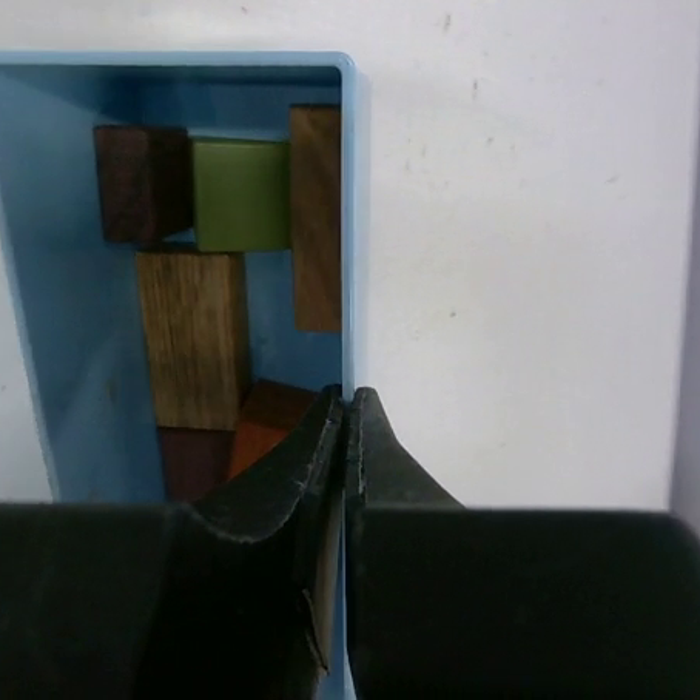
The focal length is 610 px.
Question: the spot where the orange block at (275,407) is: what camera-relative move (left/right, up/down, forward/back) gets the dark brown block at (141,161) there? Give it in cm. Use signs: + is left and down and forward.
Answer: -3.0, 6.8, 3.2

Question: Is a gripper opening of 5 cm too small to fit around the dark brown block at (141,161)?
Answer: no

